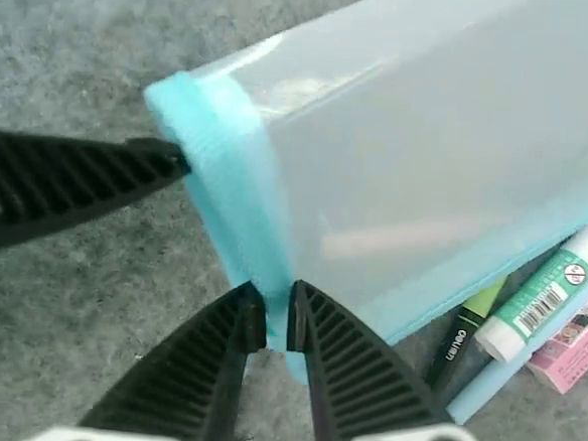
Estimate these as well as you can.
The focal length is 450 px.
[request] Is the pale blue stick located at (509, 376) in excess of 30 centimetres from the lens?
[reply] no
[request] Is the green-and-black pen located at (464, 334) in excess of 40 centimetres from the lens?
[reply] no
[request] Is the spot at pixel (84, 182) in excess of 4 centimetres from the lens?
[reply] yes
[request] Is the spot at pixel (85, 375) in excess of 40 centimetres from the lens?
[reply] no
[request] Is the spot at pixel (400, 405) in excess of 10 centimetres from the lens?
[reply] no
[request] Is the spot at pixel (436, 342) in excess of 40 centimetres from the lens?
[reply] no
